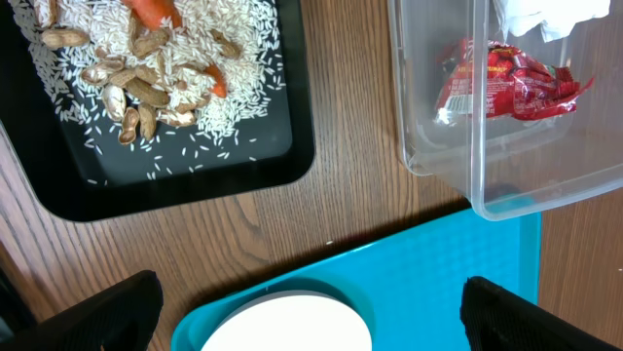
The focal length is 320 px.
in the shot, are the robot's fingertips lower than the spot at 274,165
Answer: Yes.
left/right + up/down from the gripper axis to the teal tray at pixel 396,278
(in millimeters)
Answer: Move the gripper 92 millimeters right and 181 millimeters down.
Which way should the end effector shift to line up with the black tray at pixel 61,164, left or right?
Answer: Left, that's it.
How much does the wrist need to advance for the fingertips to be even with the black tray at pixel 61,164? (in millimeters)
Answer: The black tray at pixel 61,164 is 136 millimeters ahead.
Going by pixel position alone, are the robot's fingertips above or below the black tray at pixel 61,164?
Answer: The robot's fingertips appear below the black tray at pixel 61,164 in the picture.
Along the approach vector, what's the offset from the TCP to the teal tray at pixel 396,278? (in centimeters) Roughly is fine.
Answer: 19 centimeters.
